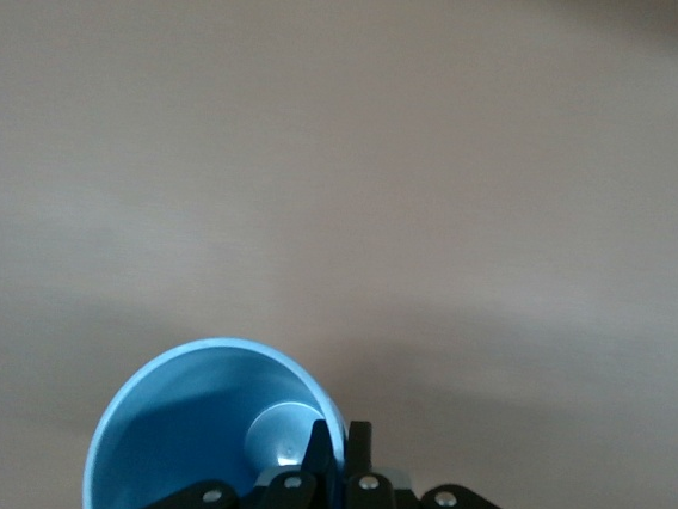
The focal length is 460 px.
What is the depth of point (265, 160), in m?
0.29
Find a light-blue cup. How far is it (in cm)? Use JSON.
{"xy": [220, 409], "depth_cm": 19.1}
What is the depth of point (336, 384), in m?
0.30
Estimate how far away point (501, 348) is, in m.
0.31
